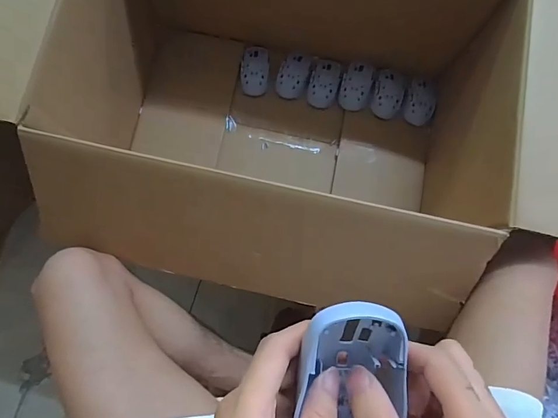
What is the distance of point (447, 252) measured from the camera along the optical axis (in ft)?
1.57

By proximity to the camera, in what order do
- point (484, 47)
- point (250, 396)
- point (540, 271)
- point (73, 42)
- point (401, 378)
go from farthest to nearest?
point (484, 47), point (73, 42), point (540, 271), point (401, 378), point (250, 396)

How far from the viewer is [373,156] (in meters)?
0.77

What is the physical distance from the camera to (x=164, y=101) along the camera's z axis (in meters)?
0.80

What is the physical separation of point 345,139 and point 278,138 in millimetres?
133

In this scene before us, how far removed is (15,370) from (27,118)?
2.297 ft

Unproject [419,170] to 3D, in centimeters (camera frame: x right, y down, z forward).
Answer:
(27.0, -7.5, 76.2)

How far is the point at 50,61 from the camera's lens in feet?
1.61

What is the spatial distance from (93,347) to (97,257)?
4.35 inches

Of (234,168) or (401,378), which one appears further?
(234,168)

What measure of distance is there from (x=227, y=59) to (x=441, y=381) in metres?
0.74

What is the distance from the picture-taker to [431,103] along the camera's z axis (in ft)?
2.54

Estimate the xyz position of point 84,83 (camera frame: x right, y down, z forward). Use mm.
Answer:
(-275, -177, 560)

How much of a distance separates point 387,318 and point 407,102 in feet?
2.13

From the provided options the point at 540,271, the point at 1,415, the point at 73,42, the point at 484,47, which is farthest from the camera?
the point at 1,415

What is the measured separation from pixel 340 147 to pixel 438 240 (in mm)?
348

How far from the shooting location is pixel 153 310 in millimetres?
541

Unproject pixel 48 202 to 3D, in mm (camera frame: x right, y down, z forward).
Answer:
(-297, -9, 511)

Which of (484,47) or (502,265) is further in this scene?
(484,47)

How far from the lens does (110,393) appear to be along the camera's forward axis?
0.46m

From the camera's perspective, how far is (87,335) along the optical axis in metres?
0.46

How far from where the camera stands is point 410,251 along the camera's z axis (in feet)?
1.59

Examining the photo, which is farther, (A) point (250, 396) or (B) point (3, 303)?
(B) point (3, 303)
